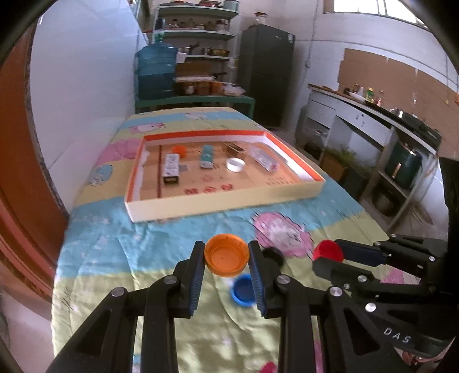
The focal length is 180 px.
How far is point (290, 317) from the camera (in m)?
0.054
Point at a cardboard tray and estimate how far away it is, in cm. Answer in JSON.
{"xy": [153, 206], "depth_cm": 19.1}
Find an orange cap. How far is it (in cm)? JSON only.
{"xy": [225, 251], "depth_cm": 11.9}
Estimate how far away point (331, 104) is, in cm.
106.2
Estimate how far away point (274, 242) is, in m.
0.201
